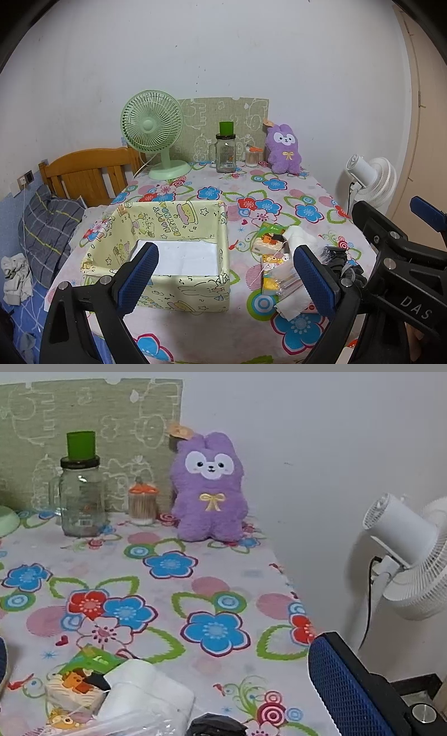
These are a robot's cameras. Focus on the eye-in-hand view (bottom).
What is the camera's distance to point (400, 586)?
0.719 m

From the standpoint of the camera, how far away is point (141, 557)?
57.0 cm

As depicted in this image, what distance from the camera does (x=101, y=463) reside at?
0.707 meters

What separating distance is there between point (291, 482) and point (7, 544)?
0.599 metres

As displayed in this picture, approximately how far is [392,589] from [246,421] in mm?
478

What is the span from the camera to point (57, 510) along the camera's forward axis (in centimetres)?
72.5

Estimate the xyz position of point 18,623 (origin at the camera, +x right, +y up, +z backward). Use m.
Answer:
(-0.243, -0.088, -0.382)

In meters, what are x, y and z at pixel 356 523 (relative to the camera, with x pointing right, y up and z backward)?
(0.334, 0.069, -0.861)

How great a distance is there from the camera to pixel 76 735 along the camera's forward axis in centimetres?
21.9

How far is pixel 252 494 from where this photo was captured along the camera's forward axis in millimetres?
789

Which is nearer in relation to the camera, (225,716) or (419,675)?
(225,716)

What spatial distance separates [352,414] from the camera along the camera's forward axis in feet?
2.443

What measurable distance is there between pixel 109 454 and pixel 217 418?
0.776 ft

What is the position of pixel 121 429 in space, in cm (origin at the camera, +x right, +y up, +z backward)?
(-20.3, 25.2, -68.4)

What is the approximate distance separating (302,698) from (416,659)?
1080 mm

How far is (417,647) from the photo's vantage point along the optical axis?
1.137 meters

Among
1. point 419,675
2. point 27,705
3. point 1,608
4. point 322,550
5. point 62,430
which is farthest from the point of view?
point 419,675

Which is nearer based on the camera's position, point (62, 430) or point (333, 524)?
point (62, 430)

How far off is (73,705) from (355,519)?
0.767 metres

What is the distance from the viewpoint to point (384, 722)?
75 millimetres

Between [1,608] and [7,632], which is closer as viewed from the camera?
[7,632]

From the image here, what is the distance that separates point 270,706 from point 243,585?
22.3 centimetres

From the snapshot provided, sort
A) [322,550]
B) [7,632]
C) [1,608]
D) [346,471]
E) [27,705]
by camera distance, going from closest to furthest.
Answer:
1. [27,705]
2. [7,632]
3. [1,608]
4. [346,471]
5. [322,550]
